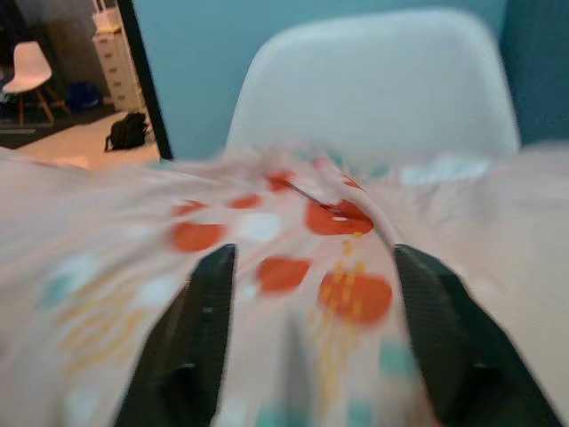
Farther one, the surface at (372, 387) or the surface at (173, 357)?
Comparing the surface at (372, 387) with the surface at (173, 357), the object at greater depth is the surface at (372, 387).

Along the viewing direction, how far away is the surface at (325, 405) (mm)?
Seen from the camera, the surface at (325, 405) lies at a depth of 150 millimetres.

Please determine how far apart the surface at (325, 405) and the surface at (226, 340) are. (in mm)
The estimated distance from the surface at (226, 340) to the surface at (325, 405) is 78 millimetres.

Report the depth value at the surface at (537, 398). (in mm)
In camera coordinates, the surface at (537, 398) has a depth of 64 millimetres.

I need to know which is nearer the camera, the surface at (540, 396) or the surface at (354, 267).
Of the surface at (540, 396) and the surface at (354, 267), the one in front from the camera's view is the surface at (540, 396).

How far into the scene is the surface at (226, 340), counting from the camera (mm)?
The distance from the camera to the surface at (226, 340) comes out to 97 millimetres.

